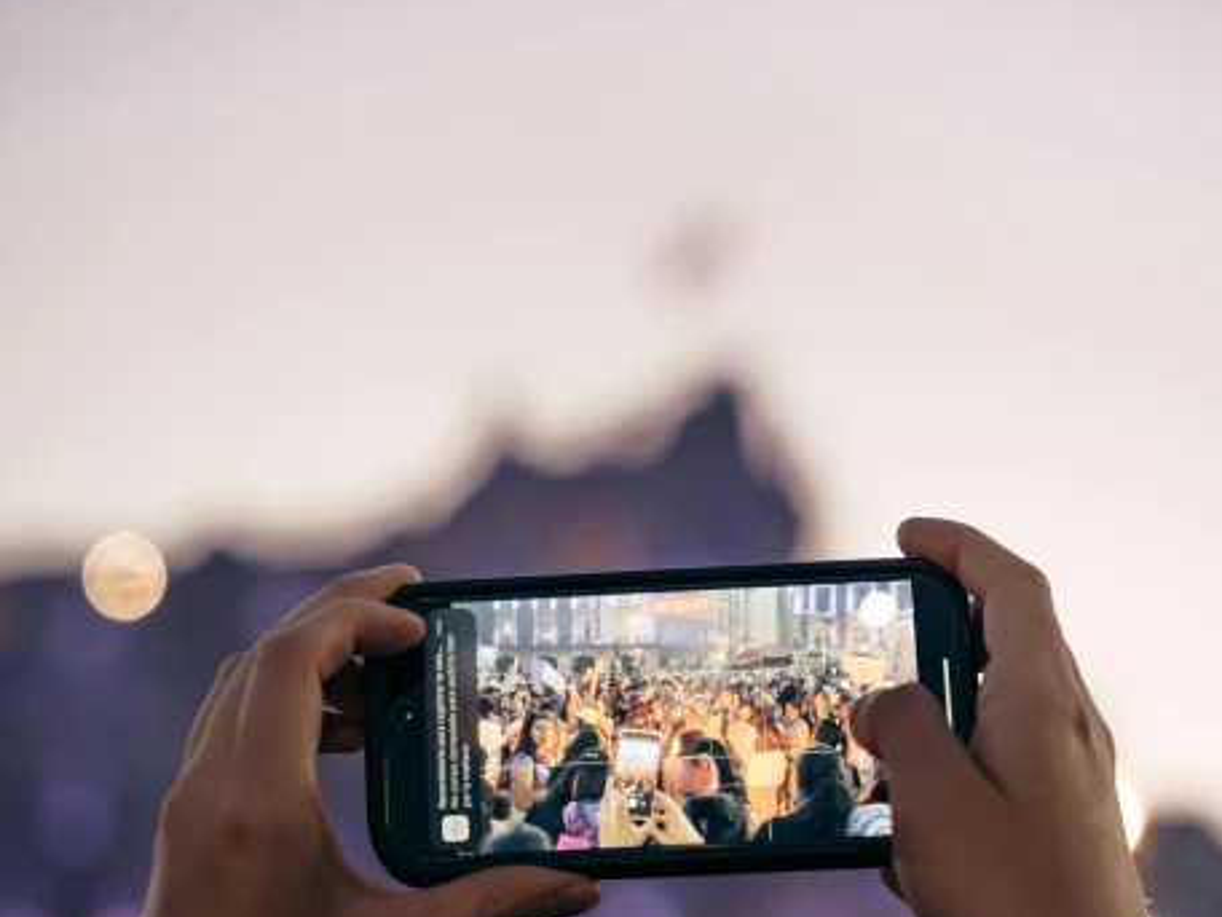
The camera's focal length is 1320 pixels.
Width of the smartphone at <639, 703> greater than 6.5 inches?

Nope

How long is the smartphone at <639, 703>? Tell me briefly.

Roughly 5.7 inches.

